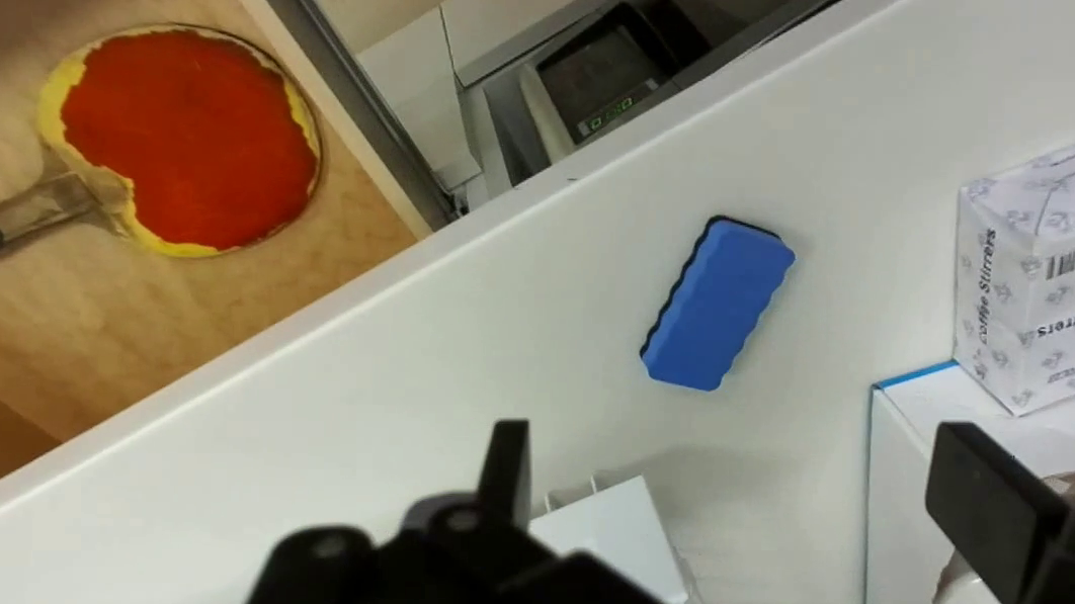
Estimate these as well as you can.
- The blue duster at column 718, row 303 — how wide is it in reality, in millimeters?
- 57mm.
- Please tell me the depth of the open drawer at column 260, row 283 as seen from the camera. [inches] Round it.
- 22in.
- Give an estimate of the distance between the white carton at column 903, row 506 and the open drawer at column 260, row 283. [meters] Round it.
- 0.51m.
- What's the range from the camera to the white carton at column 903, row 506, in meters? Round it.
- 0.55m.
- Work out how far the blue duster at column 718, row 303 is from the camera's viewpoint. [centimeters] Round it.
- 44cm.
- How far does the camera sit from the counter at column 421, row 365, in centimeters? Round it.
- 45cm.
